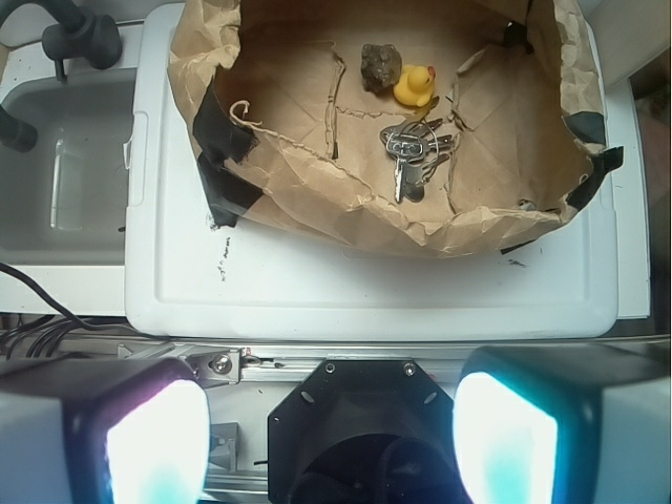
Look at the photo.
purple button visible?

No.

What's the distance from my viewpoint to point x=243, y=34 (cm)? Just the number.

27.6

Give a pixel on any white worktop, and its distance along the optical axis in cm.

x=347, y=294, 28.0 cm

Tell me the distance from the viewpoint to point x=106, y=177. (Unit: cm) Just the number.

34.7

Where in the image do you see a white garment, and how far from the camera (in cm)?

Not in view.

